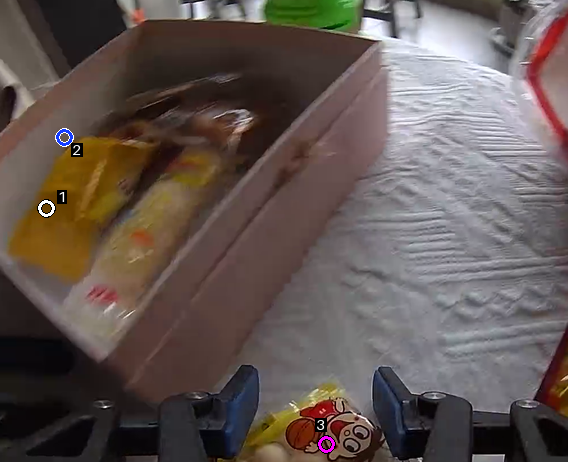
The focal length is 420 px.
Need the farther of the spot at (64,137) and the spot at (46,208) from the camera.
The spot at (64,137)

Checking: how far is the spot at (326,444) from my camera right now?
Around 11.1 centimeters

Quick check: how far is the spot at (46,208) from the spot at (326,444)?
Around 20.2 centimeters

